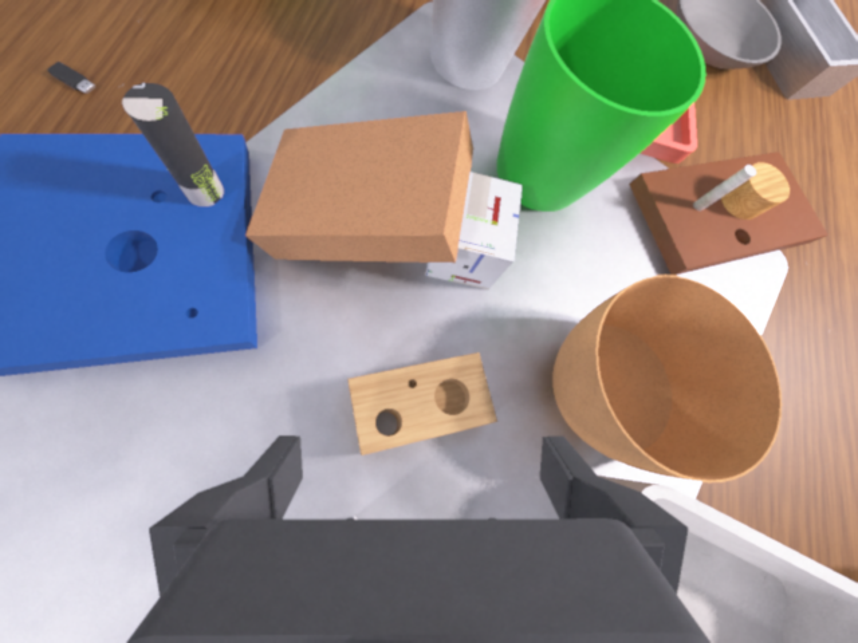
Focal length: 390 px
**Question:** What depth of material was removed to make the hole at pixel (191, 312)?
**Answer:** 0.4 cm

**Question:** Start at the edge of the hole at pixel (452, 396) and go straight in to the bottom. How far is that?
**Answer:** 1.0 cm

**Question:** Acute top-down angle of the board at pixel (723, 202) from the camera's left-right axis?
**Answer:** 16 degrees

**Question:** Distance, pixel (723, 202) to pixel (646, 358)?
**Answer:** 15.8 cm

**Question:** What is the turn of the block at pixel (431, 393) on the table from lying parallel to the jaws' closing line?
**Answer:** 13 degrees

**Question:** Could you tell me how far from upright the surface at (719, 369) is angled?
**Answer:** 7 degrees

